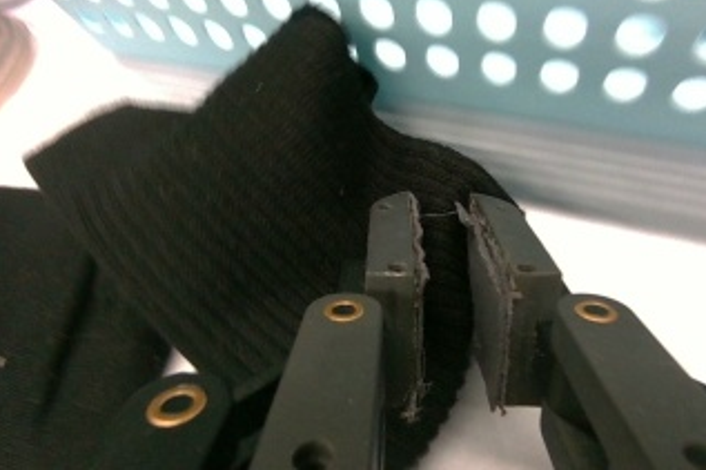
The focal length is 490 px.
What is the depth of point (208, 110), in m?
0.10
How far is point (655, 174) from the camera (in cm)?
12.3
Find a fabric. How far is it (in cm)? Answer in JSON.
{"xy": [210, 201], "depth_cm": 9.2}
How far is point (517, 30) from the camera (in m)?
0.11
